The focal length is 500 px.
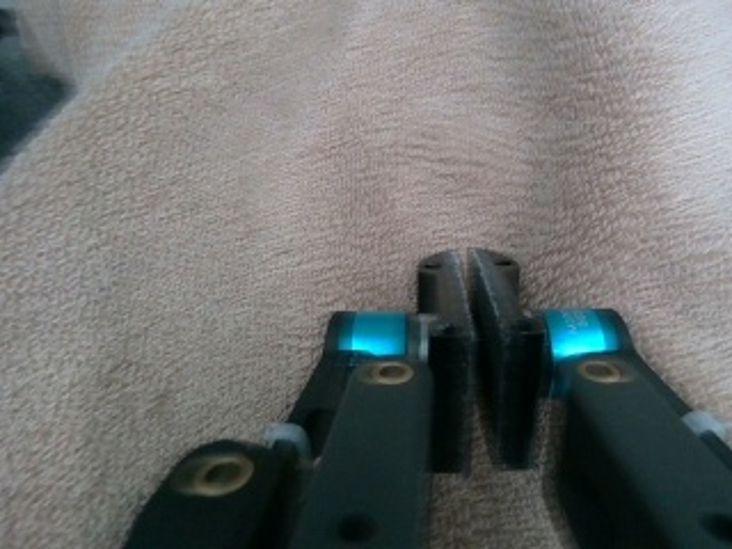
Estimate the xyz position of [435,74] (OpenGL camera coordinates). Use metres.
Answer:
(0.022, 0.062, -0.153)

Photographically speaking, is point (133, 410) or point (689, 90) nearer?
point (133, 410)

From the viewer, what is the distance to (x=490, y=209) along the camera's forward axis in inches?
5.31

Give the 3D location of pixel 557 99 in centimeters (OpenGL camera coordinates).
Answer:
(5.8, 5.3, -14.5)

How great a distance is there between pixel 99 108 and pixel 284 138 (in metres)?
0.050

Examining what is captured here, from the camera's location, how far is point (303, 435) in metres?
0.068

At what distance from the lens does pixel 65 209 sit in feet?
0.439

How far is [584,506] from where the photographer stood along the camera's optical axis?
0.063 m

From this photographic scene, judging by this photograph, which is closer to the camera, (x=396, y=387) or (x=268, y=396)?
(x=396, y=387)

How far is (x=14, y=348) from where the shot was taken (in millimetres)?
118

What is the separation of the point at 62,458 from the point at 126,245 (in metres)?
0.053

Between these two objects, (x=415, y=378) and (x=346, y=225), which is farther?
(x=346, y=225)

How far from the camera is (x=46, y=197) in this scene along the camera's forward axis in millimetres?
134

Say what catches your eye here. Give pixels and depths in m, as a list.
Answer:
- towel [499, 113]: 0.147 m

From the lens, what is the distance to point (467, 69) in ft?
0.494

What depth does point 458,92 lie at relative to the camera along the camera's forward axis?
0.149 metres

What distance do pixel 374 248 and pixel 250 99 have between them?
0.063 metres

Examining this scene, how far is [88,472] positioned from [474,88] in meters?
0.139
